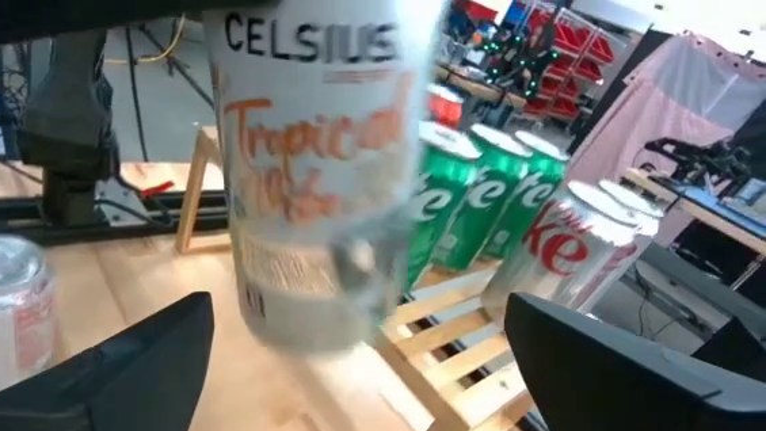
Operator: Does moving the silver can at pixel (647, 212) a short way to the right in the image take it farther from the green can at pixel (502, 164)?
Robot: yes
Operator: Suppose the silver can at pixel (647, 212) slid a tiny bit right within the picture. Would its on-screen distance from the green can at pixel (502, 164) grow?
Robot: yes
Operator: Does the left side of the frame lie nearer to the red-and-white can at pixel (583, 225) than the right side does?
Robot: no
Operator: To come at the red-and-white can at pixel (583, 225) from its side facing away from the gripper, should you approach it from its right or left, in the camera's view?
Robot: right
